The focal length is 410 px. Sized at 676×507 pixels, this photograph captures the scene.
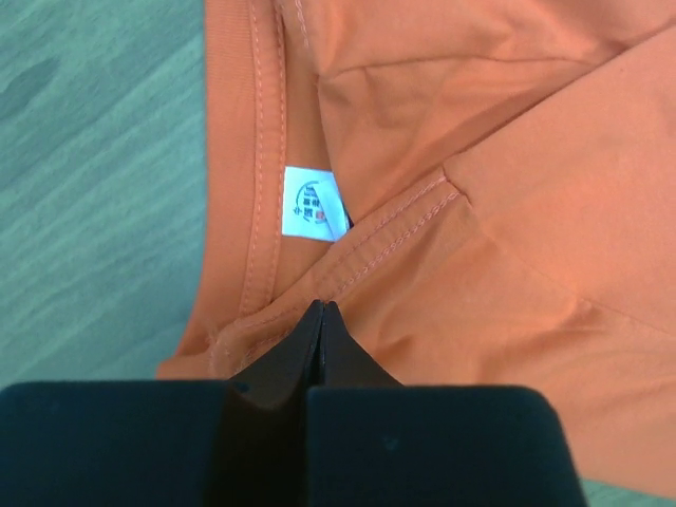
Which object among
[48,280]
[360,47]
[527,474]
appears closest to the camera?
[527,474]

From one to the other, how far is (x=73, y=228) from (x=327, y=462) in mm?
167

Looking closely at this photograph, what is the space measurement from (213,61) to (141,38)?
27mm

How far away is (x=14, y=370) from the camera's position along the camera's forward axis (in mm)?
170

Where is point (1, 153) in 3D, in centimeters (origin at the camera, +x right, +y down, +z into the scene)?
(-12.8, -4.0, 15.4)

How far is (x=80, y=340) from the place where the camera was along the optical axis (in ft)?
0.547

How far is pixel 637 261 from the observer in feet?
0.512

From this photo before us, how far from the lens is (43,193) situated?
15.6 cm

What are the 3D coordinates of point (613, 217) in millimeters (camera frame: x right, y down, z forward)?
(102, -16, 154)

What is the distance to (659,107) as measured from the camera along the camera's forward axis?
5.77 inches

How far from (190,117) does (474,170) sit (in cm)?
10.6

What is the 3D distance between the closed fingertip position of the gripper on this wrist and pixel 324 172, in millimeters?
49

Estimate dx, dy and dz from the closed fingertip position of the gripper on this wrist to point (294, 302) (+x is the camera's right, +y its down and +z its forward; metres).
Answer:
(-0.012, 0.000, 0.010)

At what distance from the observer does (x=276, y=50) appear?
14.6 centimetres

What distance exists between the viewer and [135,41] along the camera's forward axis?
146mm

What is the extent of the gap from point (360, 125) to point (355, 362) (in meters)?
0.091

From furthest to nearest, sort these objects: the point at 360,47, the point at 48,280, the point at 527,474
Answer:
the point at 48,280, the point at 360,47, the point at 527,474

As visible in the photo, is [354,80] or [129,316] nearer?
[354,80]

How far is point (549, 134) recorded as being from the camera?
149 millimetres

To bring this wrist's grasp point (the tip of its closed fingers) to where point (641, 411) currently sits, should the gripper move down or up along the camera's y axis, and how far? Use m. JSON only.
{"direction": "down", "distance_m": 0.045}

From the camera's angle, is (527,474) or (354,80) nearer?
(527,474)

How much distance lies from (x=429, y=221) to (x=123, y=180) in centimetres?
11.6

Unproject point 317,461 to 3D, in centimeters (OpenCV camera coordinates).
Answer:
(-0.2, 1.5, 3.0)

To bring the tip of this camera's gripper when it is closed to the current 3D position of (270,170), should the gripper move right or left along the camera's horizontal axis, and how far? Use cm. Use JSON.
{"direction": "left", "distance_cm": 2.0}

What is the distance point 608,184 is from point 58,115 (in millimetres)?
205

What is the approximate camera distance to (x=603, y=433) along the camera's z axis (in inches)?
6.62
